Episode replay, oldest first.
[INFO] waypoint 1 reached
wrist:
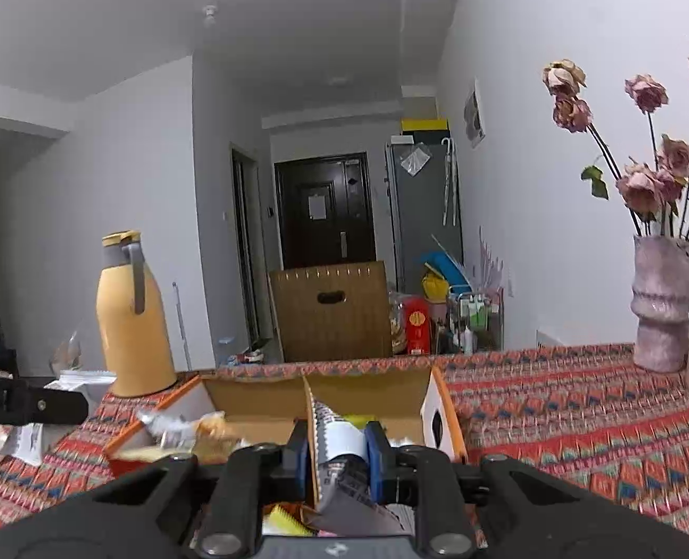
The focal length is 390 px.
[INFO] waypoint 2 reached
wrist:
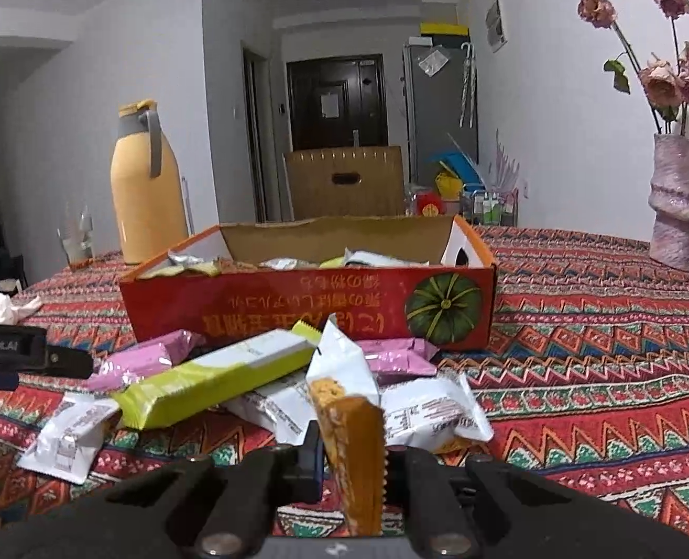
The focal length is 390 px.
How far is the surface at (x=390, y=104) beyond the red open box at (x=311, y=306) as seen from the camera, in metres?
4.14 m more distance.

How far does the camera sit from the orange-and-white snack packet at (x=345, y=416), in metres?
Roughly 0.08 m.

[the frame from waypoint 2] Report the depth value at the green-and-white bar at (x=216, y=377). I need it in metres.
The green-and-white bar at (x=216, y=377) sits about 0.21 m away.

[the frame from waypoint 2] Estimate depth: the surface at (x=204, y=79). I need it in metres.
It's roughly 2.49 m from the lens.

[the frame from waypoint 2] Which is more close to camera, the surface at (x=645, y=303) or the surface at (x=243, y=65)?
Going with the surface at (x=645, y=303).

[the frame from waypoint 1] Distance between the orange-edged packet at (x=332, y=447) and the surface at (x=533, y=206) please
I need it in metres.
Straight line: 1.63 m.

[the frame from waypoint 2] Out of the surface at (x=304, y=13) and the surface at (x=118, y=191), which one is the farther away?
The more distant is the surface at (x=304, y=13).

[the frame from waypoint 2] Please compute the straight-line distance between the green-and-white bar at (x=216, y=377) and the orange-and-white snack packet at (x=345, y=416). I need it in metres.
Somewhere around 0.15 m.

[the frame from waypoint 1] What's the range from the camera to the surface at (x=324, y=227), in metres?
Maybe 4.93 m.

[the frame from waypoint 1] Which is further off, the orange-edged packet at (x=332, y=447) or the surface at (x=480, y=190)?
Farther: the surface at (x=480, y=190)

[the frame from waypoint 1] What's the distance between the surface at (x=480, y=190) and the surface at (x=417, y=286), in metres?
Just about 1.07 m.

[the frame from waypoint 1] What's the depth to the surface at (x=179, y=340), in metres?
It's 2.88 m away.

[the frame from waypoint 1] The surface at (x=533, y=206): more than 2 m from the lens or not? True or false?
false

